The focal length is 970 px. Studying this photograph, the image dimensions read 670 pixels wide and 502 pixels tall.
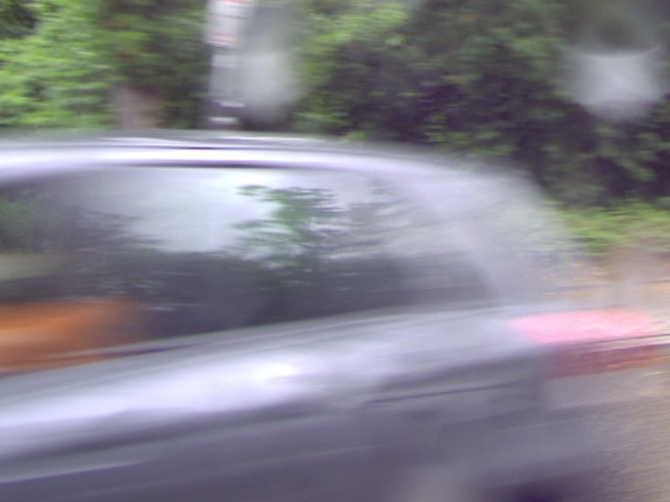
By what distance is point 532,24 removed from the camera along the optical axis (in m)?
9.57

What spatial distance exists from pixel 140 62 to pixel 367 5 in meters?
4.31

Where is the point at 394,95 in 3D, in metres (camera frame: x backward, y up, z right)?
(-11.64, 1.82, 0.74)

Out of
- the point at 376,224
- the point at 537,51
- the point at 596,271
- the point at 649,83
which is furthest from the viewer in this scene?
the point at 649,83

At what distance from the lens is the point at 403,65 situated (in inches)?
475

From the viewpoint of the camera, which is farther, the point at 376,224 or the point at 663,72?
the point at 663,72

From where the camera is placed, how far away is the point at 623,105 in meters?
10.5

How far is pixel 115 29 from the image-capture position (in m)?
9.01

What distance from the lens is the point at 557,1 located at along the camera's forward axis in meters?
10.1

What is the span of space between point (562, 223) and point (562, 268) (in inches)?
5.3

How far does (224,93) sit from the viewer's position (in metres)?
16.0

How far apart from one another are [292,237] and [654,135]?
910cm

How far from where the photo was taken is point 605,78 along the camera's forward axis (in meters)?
10.2

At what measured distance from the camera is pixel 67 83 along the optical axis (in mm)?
13329

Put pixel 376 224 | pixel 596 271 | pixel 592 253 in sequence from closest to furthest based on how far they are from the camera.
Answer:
pixel 376 224, pixel 596 271, pixel 592 253

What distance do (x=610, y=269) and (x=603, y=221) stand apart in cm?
23

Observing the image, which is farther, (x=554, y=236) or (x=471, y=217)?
(x=471, y=217)

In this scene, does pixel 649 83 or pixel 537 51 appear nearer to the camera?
pixel 537 51

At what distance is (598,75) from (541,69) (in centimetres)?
69

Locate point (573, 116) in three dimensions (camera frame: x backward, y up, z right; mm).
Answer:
(-11910, 1638, 3024)

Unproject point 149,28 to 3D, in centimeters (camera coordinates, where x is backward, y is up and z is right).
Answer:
(-907, 199, -170)

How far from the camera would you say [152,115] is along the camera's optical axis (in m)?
9.41

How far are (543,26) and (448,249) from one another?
6.39m
